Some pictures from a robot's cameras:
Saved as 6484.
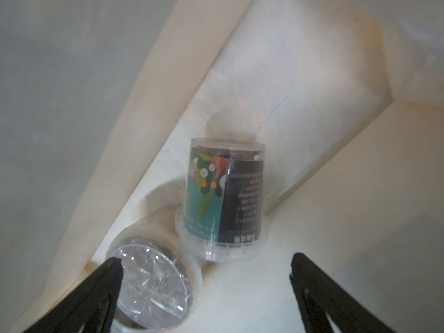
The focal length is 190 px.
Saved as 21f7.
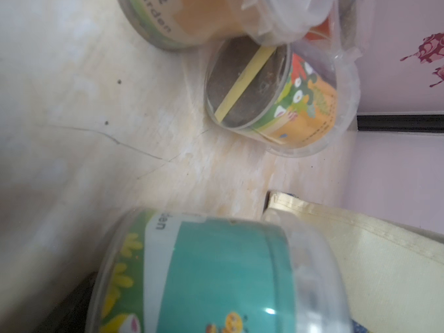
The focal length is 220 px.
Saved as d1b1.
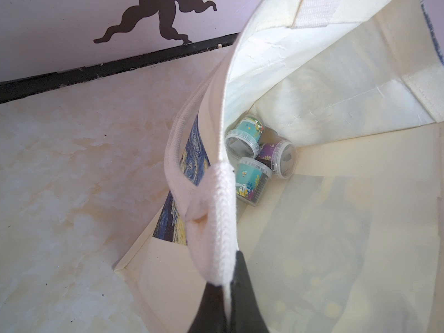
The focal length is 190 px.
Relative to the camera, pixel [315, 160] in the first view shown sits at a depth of 6.4in.
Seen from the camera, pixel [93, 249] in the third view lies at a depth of 10.6in.
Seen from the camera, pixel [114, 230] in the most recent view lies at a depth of 11.2in.
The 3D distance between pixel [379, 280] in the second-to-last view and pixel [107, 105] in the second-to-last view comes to 8.1in.
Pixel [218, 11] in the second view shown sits 2.9in from the camera.
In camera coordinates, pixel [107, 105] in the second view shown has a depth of 3.3in.
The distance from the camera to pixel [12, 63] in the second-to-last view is 2.3in.
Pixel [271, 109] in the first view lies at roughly 6.1in from the camera.
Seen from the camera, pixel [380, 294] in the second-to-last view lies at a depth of 6.8in.
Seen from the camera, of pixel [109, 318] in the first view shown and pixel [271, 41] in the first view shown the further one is pixel [271, 41] in the first view shown.
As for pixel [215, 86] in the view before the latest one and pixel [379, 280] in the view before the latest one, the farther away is pixel [379, 280] in the view before the latest one.
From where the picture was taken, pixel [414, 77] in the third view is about 7.5in away.
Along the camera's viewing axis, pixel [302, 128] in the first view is 6.3in out.
